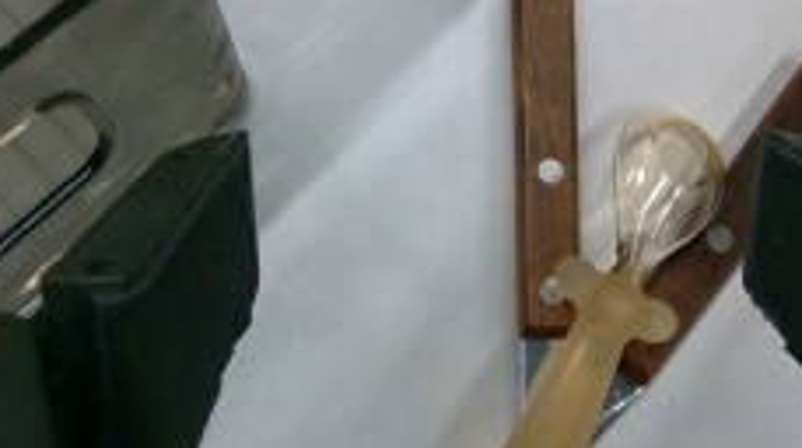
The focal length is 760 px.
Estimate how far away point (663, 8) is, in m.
0.205
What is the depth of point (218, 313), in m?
0.086
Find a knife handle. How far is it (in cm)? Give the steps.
Location: (548, 159)
Endpoints: (518, 147), (577, 146)
Apparent size = √((577 - 518)² + (147 - 146)²) = 59 px
True size ≈ 1.4 cm
Distance from the camera = focal length × true size / apparent size = 760 × 1.4 / 59 = 18.0 cm
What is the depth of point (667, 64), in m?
0.198
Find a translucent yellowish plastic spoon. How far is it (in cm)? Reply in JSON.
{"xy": [670, 166], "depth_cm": 18.0}
